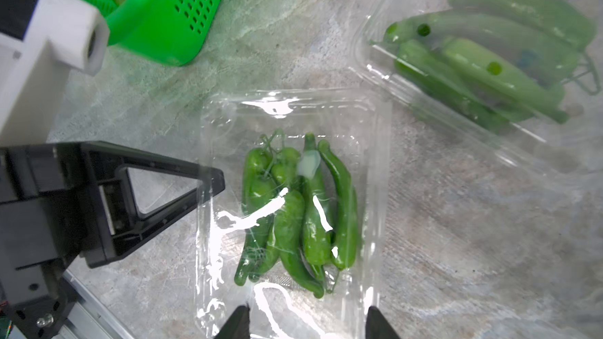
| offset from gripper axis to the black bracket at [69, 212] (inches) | left 5, up 1 |
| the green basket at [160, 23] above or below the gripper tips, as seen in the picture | above |
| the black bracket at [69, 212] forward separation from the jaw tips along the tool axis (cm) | 3 |
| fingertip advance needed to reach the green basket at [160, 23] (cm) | 16 |
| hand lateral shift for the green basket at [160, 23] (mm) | left 124 |
